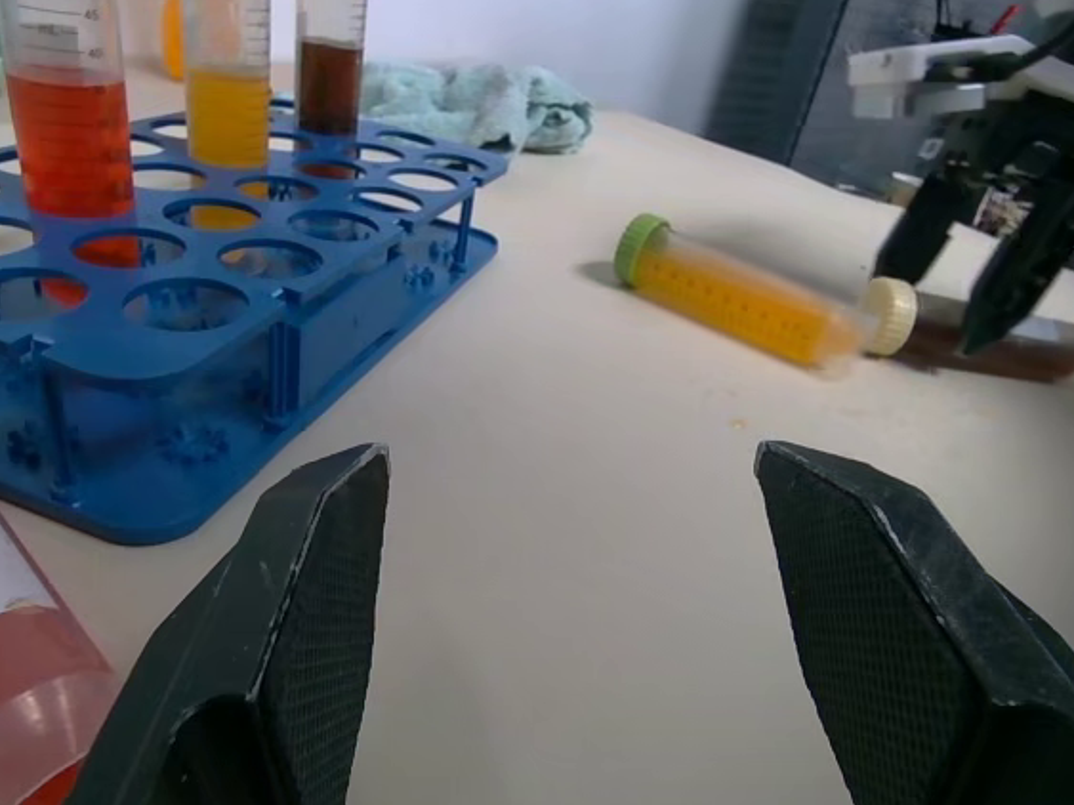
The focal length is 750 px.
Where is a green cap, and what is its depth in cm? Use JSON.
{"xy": [645, 224], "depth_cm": 34.5}
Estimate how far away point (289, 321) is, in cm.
19.2
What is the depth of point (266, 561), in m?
0.069
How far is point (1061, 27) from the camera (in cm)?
28.1
